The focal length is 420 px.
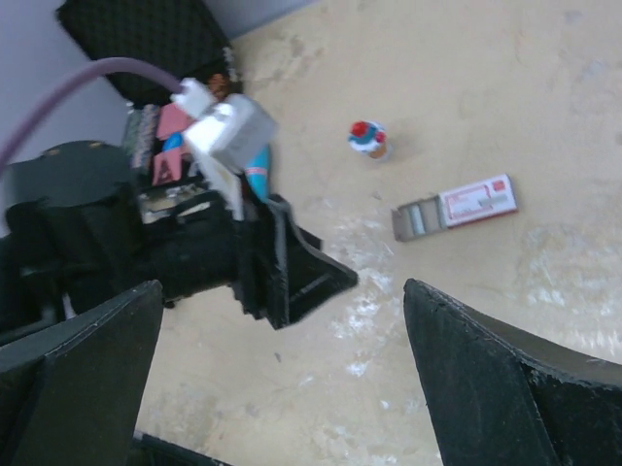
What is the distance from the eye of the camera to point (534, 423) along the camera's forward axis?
7.3cm

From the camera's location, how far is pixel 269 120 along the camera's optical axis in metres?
0.264

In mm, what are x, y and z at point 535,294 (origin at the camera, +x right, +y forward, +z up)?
(208, 401, -57)

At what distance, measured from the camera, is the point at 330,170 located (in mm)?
575

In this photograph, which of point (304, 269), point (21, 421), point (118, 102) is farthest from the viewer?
point (118, 102)

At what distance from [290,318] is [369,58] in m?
0.426

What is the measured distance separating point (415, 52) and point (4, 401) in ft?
1.914

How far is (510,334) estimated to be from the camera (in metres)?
0.097

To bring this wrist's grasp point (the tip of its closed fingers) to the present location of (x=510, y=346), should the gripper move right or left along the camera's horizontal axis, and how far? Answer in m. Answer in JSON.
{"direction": "right", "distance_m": 0.052}

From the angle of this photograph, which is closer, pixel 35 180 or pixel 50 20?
pixel 35 180

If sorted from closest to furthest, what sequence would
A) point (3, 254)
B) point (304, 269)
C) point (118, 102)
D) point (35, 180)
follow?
1. point (35, 180)
2. point (3, 254)
3. point (304, 269)
4. point (118, 102)

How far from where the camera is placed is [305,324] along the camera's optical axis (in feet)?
1.730

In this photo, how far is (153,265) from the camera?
0.262m

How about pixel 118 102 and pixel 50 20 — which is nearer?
pixel 50 20

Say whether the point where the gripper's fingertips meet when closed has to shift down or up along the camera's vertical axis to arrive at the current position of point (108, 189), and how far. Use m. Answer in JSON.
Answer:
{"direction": "up", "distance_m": 0.050}

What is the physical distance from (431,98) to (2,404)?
0.533m

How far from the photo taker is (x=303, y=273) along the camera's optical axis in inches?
12.15

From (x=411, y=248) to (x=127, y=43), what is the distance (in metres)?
0.631

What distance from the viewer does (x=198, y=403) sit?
586 millimetres

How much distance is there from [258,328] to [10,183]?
404 mm

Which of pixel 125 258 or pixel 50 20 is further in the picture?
pixel 50 20

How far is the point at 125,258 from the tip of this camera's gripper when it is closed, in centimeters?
13.4

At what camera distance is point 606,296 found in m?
0.373

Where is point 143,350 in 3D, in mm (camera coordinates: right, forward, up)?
(-51, 124, -36)

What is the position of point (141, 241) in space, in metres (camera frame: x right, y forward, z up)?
(-0.102, 0.247, -0.005)

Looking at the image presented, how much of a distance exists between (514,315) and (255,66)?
56.9 cm

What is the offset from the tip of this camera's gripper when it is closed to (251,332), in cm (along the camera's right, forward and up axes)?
(-7.1, 42.3, -10.8)
